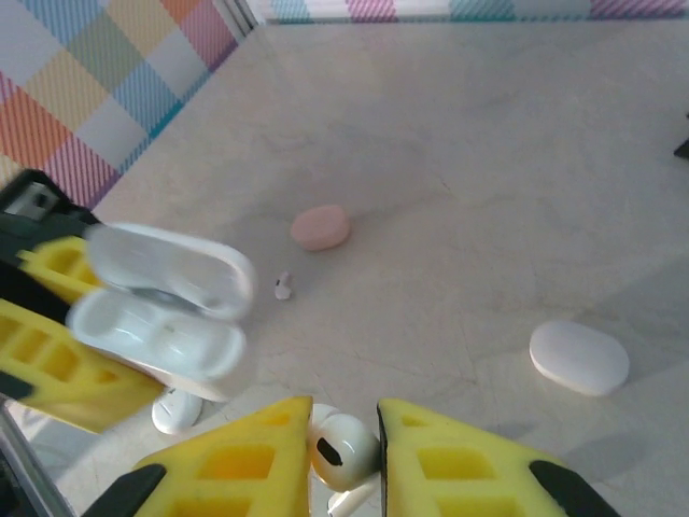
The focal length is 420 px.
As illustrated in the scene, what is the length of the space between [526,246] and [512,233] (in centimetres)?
1.8

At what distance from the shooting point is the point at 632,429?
267mm

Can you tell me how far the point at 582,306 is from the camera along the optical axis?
0.32 m

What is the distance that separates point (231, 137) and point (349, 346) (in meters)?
0.39

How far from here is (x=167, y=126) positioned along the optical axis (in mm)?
713

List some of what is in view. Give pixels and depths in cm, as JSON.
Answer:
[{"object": "tiny bud", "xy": [282, 284], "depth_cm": 42.4}]

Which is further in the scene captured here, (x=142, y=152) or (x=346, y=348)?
(x=142, y=152)

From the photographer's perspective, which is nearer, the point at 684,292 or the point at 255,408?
the point at 684,292

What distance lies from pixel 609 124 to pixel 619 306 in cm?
18.6

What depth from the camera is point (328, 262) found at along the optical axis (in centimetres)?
43.0

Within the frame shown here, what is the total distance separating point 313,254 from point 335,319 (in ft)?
0.27

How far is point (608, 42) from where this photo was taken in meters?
0.44

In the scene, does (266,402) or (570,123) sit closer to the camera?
(266,402)

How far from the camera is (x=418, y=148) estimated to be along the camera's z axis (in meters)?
0.47

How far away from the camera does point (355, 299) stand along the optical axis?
0.40 metres

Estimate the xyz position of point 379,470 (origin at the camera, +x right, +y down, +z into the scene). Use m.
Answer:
(0.009, 0.046, 0.093)

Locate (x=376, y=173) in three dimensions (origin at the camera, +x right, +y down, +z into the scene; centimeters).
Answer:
(4.1, -9.5, 46.9)

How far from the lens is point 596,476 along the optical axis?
26.1 centimetres
